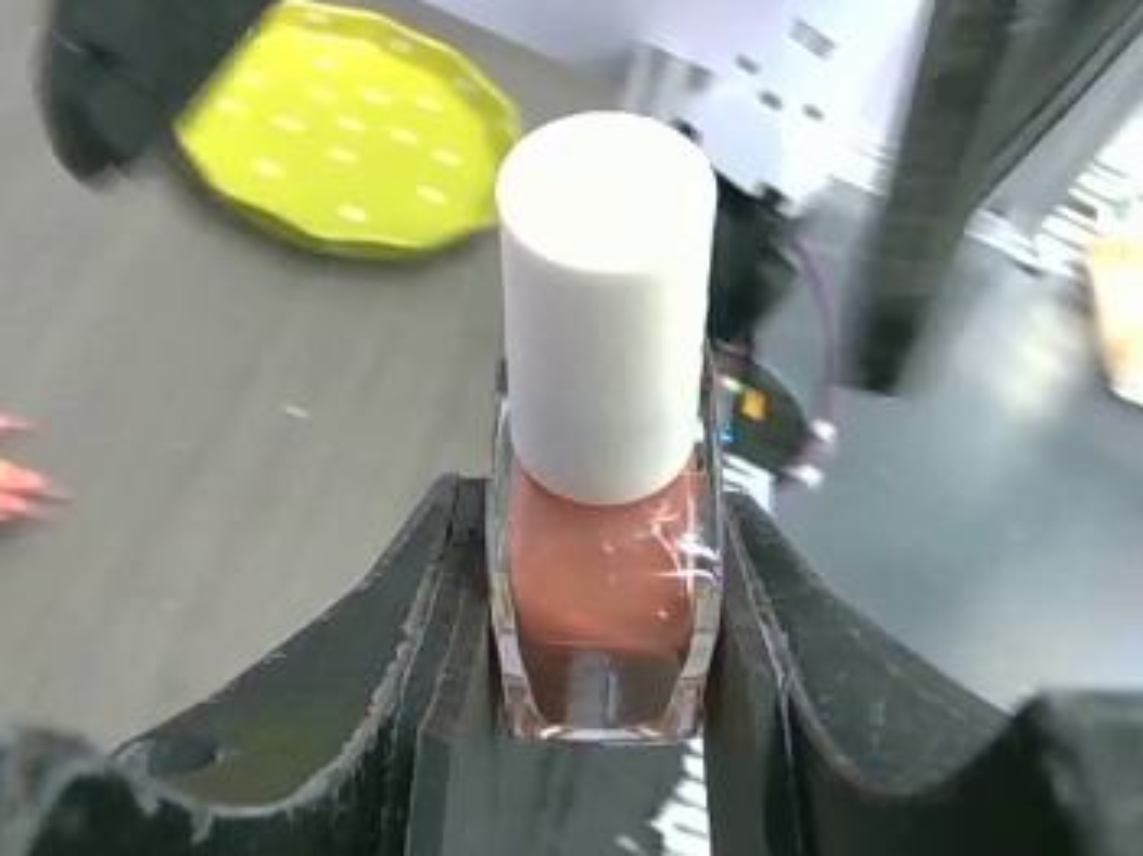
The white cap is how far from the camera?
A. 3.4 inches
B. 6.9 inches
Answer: A.
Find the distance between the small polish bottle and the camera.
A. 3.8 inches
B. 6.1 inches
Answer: A.
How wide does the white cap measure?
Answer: 0.6 inches.
